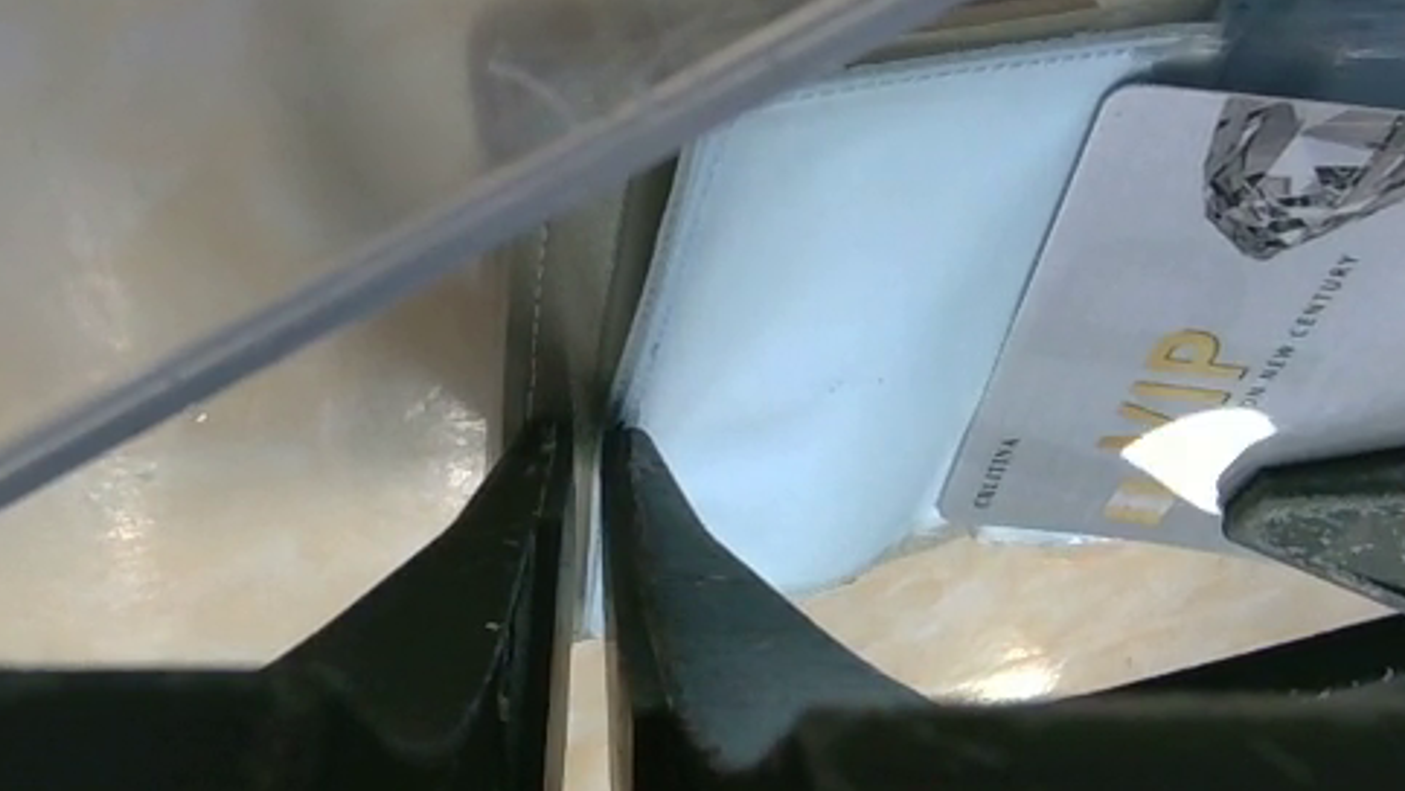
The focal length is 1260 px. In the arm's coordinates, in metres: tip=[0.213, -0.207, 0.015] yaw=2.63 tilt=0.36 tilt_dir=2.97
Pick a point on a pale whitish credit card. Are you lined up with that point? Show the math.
Pale whitish credit card: pixel (1307, 254)
Spot straight below the gripper: (563, 426)
Gap right in the picture ≈ 0.083 m
Gap up in the picture ≈ 0.021 m
Picture right, in the arm's axes = (cos(yaw), sin(yaw)) = (cos(2.63), sin(2.63)) = (-0.872, 0.490)
Picture up, in the arm's axes = (-sin(yaw), cos(yaw)) = (-0.490, -0.872)
Move = gap right × picture right + gap up × picture up = 0.083 × (-0.872, 0.490) + 0.021 × (-0.490, -0.872) = (-0.083, 0.022) m
Goal = tip + move = (0.213, -0.207) + (-0.083, 0.022) = (0.130, -0.185) m
Distance to move = √((-0.083)² + 0.022²) = 0.086 m
Lined up (within 0.02 m)? 0.086 ≥ 0.02, so no
